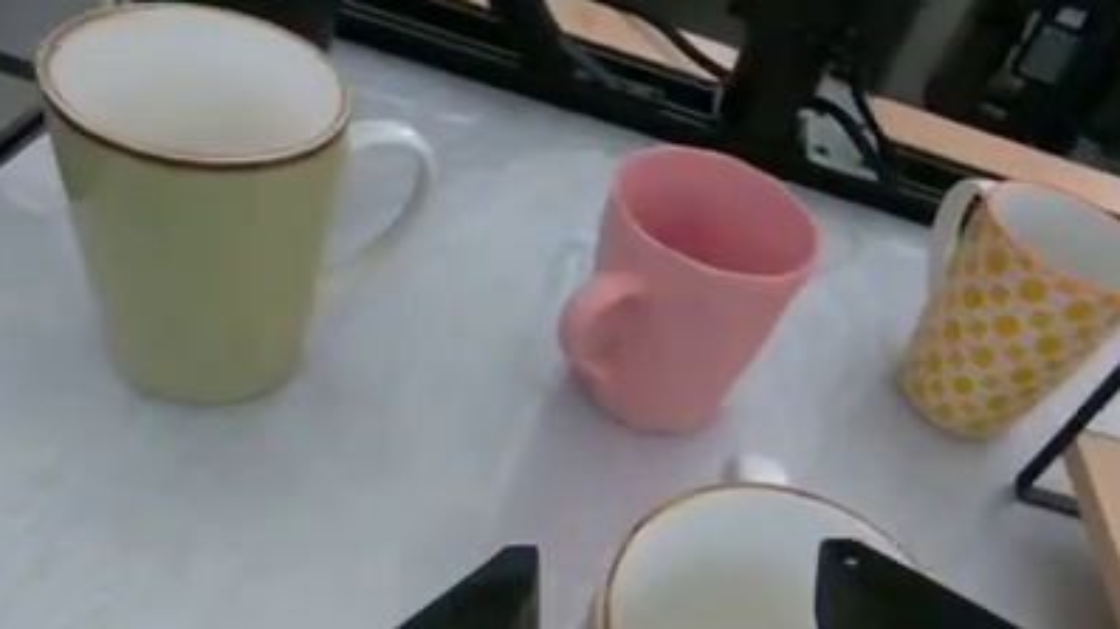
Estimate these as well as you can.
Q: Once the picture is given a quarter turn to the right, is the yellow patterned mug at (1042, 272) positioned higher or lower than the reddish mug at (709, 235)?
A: lower
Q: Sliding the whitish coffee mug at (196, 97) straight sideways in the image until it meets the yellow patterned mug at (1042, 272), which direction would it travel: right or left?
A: right
